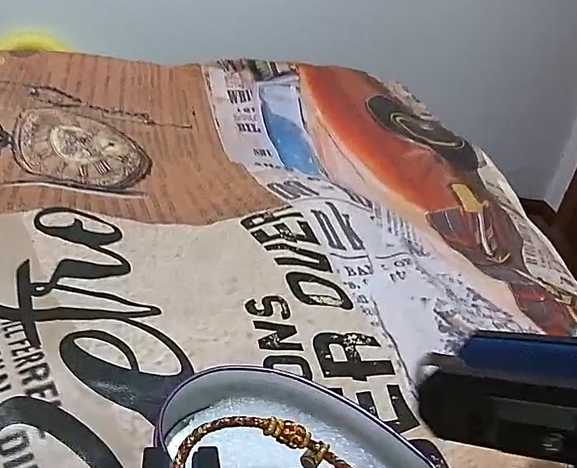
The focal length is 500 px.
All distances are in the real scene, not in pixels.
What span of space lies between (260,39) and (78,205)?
1.118 metres

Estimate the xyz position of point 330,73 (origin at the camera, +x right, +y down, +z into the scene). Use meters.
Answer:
(0.067, -0.232, 0.695)

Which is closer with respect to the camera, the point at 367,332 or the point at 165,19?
the point at 367,332

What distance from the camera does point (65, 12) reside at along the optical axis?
3.514 feet

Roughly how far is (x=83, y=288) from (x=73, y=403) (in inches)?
3.68

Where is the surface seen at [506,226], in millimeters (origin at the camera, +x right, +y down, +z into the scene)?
(255, -19, 541)

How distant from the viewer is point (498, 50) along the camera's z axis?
1.599 meters

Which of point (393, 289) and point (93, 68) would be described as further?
point (93, 68)

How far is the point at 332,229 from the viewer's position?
0.354 meters

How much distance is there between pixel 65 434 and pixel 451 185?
0.514 meters

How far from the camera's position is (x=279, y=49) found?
4.437 feet

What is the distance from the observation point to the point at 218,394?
0.565 ft

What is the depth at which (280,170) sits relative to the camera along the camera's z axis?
492 millimetres

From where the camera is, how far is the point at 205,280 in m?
0.270

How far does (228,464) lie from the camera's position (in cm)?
15.5

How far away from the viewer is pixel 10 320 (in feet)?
0.705

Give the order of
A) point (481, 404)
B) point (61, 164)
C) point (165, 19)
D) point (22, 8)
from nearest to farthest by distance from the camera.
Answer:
point (481, 404)
point (61, 164)
point (22, 8)
point (165, 19)

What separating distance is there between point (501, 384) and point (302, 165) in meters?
0.478

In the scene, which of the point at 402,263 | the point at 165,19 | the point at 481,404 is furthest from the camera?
the point at 165,19

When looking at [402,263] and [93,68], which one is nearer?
[402,263]

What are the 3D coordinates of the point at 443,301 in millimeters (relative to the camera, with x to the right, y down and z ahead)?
(93, 36, 287)

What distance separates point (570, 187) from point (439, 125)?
1.674 meters

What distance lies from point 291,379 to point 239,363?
0.135 ft
